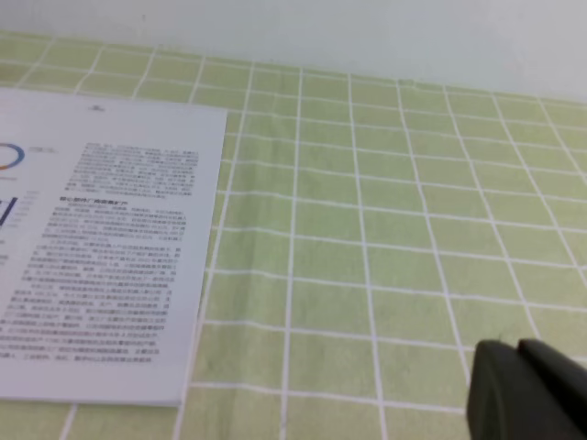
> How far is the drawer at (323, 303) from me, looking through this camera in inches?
No drawer in view, so I can't say.
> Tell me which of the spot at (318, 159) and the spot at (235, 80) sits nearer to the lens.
The spot at (318, 159)
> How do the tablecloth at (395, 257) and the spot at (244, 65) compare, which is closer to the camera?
The tablecloth at (395, 257)
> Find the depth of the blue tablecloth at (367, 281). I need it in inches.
I don't see any blue tablecloth in this image.
